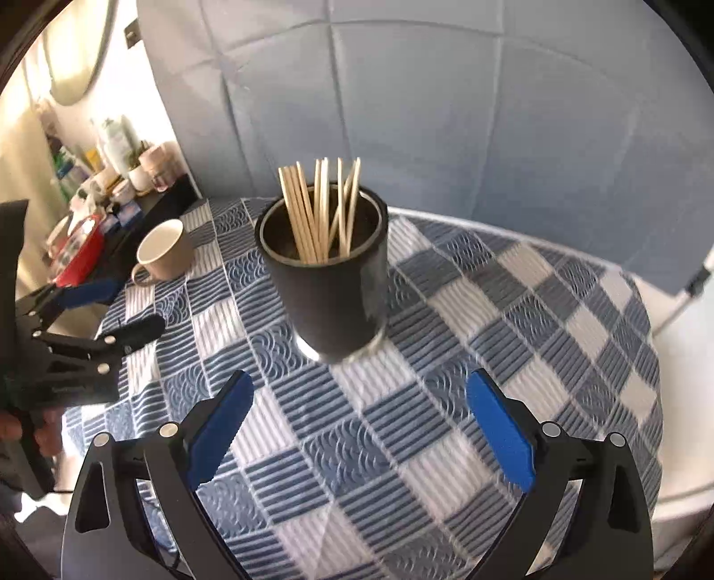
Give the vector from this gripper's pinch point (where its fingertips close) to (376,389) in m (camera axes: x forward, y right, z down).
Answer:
(0.155, 0.021, 0.063)

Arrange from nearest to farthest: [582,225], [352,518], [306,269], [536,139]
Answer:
[306,269]
[352,518]
[536,139]
[582,225]

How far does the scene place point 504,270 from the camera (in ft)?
1.201

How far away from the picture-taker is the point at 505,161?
0.988 ft

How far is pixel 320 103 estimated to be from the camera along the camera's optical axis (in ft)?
1.017

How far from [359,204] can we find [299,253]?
0.072 meters

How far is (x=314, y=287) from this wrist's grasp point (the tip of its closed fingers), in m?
0.086

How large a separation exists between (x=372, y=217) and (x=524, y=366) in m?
0.250

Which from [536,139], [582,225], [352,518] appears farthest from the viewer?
[582,225]

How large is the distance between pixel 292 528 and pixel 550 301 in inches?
17.11

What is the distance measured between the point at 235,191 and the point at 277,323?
0.333m

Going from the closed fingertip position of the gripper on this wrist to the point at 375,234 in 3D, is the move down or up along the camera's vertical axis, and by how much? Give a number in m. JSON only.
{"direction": "up", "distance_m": 0.081}

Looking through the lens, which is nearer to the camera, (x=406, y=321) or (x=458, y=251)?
(x=406, y=321)

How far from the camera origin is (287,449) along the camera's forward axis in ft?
0.819

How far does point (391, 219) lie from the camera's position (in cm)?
43.5

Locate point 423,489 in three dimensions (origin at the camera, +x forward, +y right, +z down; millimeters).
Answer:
(217, 67, 191)

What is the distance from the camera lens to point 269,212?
218 mm

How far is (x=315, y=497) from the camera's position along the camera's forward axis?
21.9cm

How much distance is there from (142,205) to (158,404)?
1.421ft

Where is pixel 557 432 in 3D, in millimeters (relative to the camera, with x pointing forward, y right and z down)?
(61, 64, 43)

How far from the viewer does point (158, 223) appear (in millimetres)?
455

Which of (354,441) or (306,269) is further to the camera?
(354,441)

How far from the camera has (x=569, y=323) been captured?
0.306 metres

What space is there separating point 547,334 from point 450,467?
21.7 centimetres

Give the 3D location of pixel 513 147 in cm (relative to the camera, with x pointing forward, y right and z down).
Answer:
(27.9, 20.7, -19.6)

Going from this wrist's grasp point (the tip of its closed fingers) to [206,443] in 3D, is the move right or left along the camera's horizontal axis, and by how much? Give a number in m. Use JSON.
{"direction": "left", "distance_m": 0.049}

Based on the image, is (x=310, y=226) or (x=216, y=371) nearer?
(x=310, y=226)
